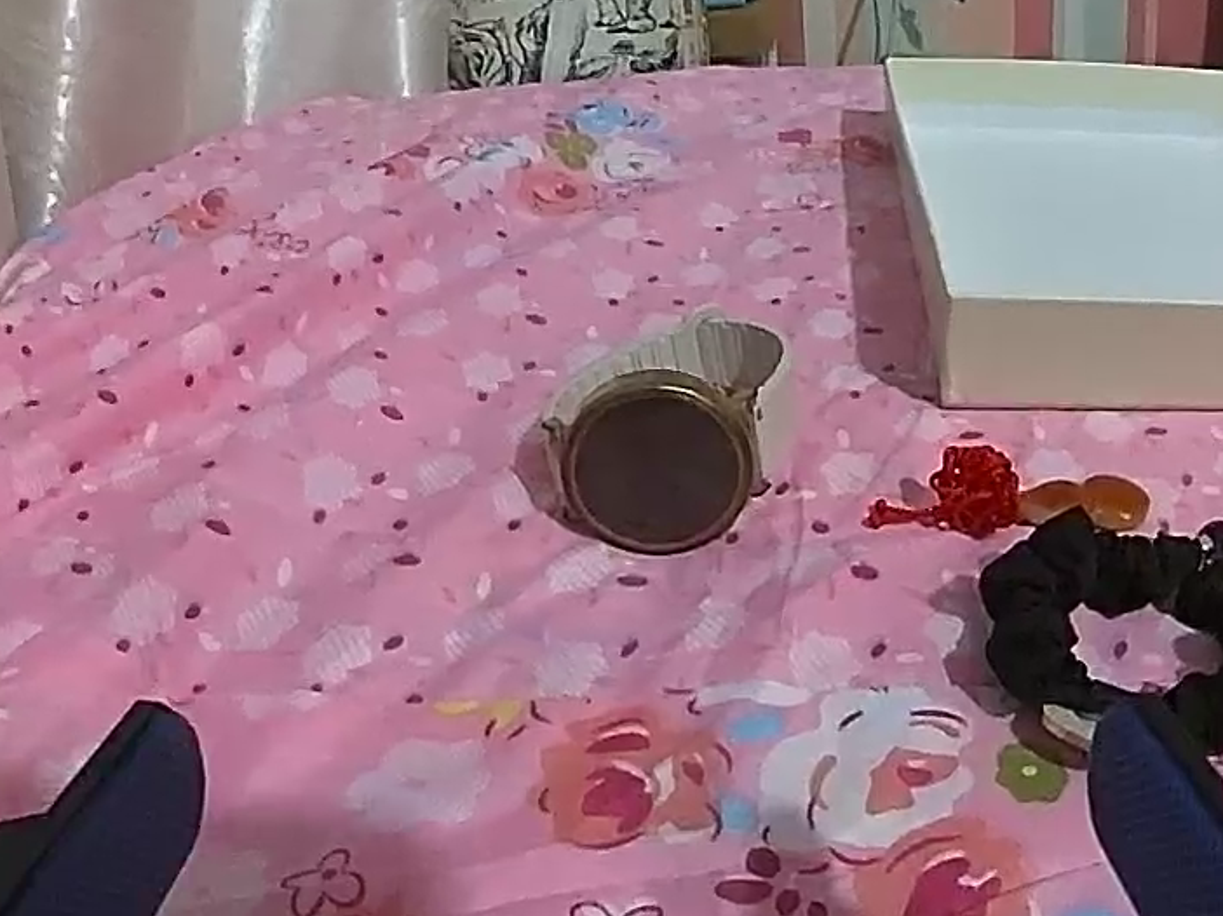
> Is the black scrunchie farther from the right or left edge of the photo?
left
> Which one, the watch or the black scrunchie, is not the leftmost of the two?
the black scrunchie
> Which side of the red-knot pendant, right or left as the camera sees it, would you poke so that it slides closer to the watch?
right
